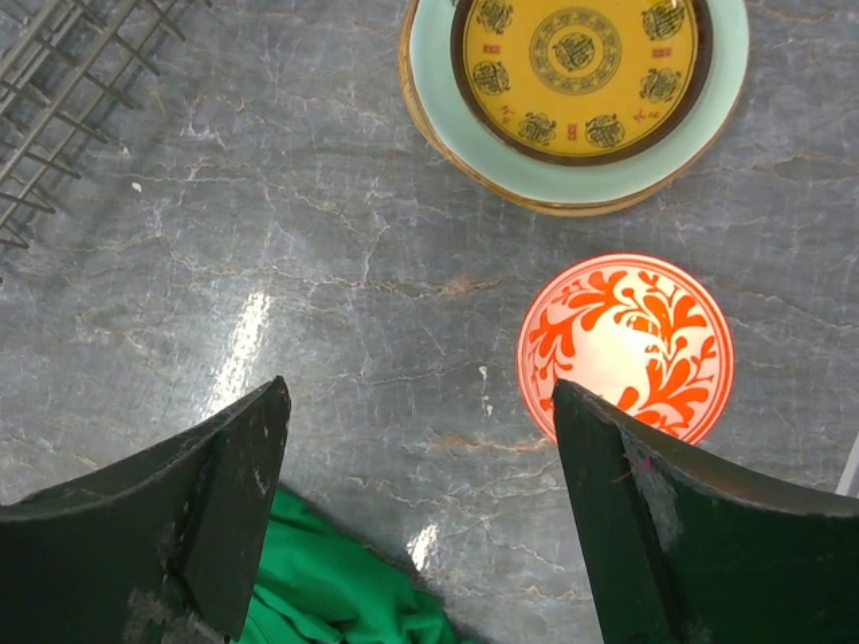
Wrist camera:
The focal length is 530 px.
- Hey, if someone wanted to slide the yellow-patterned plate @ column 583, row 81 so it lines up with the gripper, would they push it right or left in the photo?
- Left
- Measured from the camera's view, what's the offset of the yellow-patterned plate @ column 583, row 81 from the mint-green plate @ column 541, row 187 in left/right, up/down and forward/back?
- 2.8 centimetres right, 6.8 centimetres up, 1.0 centimetres forward
